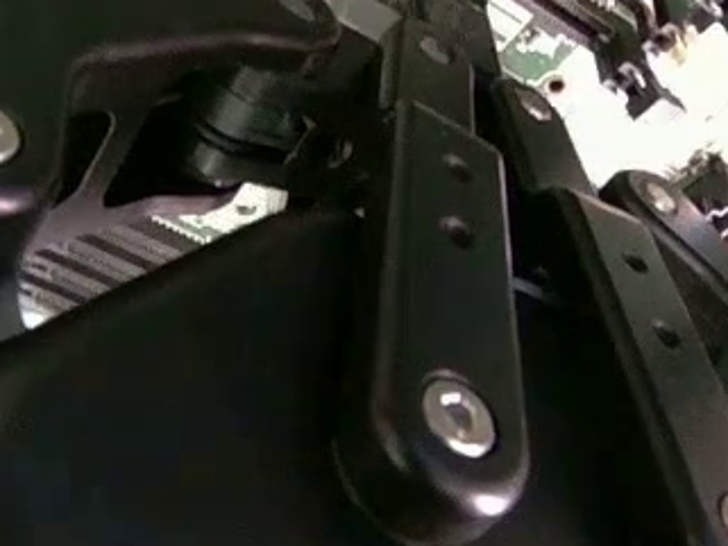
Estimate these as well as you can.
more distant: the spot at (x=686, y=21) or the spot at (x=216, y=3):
The spot at (x=686, y=21)
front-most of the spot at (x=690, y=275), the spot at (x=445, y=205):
The spot at (x=445, y=205)
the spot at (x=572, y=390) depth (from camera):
93 mm
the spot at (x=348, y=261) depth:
90 mm
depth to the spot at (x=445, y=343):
76 mm
